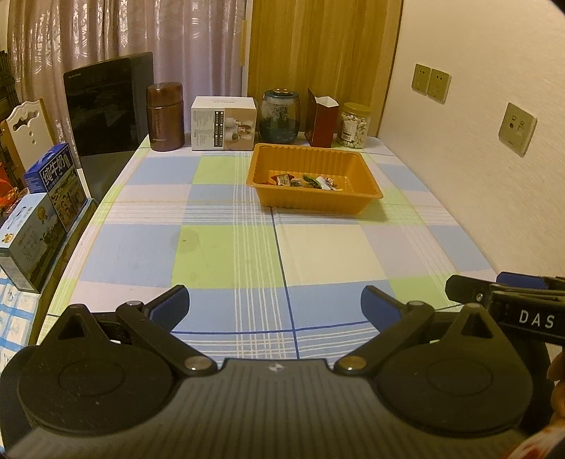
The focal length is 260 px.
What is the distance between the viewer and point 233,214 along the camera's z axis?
0.518 meters

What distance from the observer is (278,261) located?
1.411ft

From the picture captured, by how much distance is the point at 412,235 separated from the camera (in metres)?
0.504

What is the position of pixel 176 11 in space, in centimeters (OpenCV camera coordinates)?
(-59.1, -126.3, 111.6)

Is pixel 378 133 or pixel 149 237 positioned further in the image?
pixel 378 133

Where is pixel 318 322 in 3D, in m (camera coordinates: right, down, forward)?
(0.059, 0.138, 0.345)

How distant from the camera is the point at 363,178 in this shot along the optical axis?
0.579m

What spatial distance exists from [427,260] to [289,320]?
0.987ft

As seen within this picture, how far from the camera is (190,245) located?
1.430ft

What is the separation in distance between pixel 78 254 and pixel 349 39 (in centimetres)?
94.2

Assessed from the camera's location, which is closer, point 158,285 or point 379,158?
point 158,285

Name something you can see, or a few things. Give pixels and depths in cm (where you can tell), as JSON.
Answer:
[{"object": "red carton", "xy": [320, 118], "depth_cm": 73.2}, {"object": "orange plastic tray", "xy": [357, 204], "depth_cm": 51.9}, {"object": "glass jar", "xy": [281, 115]}, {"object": "white box", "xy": [223, 123], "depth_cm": 68.2}, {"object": "brown canister", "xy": [165, 116], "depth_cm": 64.9}, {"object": "nut jar", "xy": [353, 124], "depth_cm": 77.4}]

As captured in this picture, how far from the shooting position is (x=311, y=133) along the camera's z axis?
78.5 cm

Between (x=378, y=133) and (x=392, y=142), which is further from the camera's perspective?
(x=378, y=133)

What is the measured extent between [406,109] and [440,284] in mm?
601

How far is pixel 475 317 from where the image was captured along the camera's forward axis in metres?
0.070

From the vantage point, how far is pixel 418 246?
47.8 centimetres

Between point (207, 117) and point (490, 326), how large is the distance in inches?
28.72
